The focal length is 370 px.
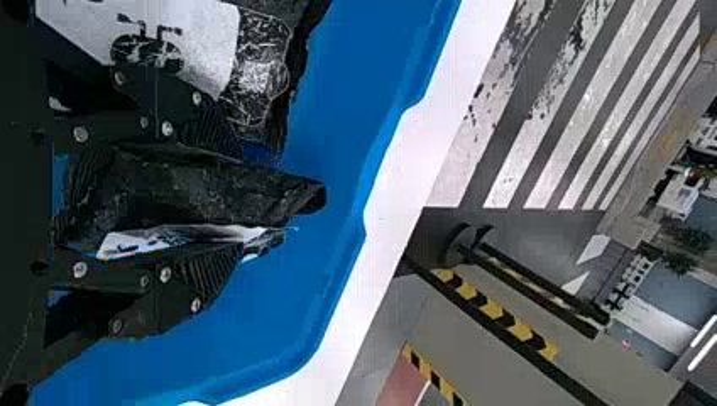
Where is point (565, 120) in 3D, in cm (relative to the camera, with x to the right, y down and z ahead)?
(151.2, -59.1, 265.9)

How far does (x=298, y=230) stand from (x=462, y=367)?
2391mm

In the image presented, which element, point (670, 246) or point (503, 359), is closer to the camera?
point (503, 359)

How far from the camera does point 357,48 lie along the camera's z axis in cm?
21.9

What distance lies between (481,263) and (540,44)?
4.200 ft

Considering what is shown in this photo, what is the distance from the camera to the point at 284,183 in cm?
18.6

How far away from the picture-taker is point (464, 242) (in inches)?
95.20

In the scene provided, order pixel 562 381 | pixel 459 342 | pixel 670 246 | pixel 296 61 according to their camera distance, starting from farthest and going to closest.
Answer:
pixel 670 246
pixel 459 342
pixel 562 381
pixel 296 61

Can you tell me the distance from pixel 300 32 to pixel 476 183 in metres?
2.138

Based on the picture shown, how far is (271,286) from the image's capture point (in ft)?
0.872

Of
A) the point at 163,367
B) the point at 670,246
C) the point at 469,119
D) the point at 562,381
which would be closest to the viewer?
the point at 163,367

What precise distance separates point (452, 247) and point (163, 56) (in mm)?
2337

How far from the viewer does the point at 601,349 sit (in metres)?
2.155

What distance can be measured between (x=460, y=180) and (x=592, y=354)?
1257 mm

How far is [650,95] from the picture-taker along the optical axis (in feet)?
12.840

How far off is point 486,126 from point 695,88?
5.231m

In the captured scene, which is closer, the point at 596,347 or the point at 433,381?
the point at 596,347

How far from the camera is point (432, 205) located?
6.488 feet

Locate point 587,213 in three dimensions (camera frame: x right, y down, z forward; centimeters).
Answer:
(292.6, 15.9, 464.9)

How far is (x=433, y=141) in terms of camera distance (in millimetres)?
367

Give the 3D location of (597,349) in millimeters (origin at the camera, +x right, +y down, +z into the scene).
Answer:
(1414, 876, 2146)

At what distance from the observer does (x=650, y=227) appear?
6.082 m

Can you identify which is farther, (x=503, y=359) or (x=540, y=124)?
(x=540, y=124)
